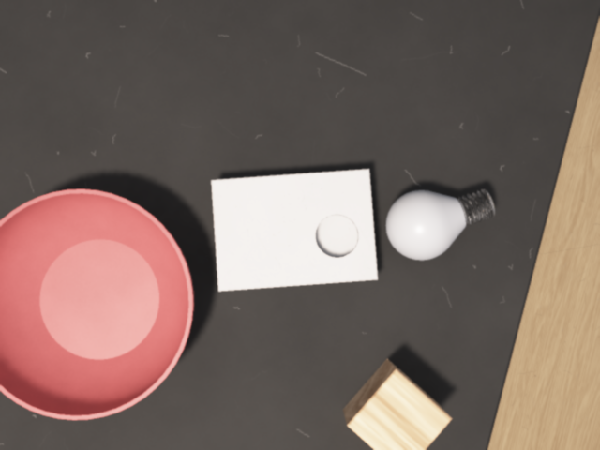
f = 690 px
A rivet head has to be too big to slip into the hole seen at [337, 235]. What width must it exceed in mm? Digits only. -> 24
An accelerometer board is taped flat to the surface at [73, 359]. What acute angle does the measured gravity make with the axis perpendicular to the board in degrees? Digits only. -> 38
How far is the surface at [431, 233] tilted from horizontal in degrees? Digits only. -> 18
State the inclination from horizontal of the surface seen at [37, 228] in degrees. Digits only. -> 56
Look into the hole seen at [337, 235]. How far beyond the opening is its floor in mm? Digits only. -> 8
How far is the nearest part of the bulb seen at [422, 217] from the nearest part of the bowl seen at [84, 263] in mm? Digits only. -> 107
